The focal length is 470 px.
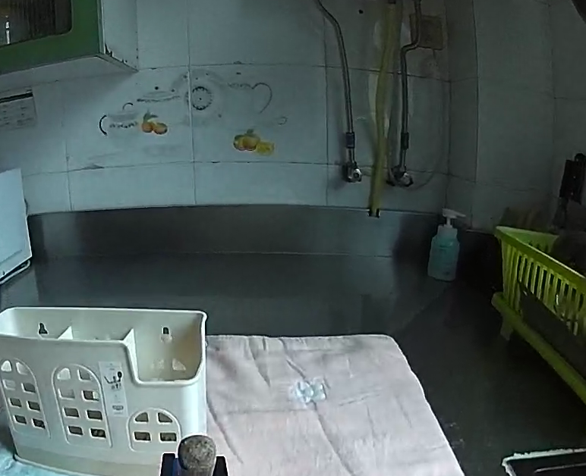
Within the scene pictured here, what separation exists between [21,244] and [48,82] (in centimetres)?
43.2

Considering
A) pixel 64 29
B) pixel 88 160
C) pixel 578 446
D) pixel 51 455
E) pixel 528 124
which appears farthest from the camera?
pixel 88 160

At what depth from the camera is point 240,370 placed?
0.56 meters

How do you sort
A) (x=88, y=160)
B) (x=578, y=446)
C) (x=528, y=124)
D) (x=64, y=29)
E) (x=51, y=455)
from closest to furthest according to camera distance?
(x=51, y=455) < (x=578, y=446) < (x=64, y=29) < (x=528, y=124) < (x=88, y=160)

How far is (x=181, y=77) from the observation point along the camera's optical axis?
1092 millimetres

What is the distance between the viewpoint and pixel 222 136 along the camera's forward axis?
1.14 meters

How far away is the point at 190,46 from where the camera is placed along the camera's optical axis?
42.30 inches

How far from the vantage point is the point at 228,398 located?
1.640ft

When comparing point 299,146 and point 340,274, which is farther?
point 299,146

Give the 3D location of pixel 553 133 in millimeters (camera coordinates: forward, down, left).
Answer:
(1029, -297, -659)

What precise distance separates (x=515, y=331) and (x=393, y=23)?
749 mm

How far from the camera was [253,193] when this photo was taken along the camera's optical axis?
117.5 cm

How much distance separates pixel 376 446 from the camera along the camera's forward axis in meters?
0.43

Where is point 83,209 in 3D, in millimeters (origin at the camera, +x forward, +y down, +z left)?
(1131, -91, 532)

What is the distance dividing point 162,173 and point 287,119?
339 mm

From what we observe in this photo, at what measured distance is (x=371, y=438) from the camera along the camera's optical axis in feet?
1.46

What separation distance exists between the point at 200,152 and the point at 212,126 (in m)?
0.07

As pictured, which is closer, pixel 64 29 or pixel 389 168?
pixel 64 29

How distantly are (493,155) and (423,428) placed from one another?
2.560 ft

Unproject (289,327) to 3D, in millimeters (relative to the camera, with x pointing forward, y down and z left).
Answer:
(735, 142, 5)

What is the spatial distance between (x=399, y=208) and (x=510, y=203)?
292mm

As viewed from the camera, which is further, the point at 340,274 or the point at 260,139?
the point at 260,139

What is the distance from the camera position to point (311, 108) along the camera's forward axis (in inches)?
44.89
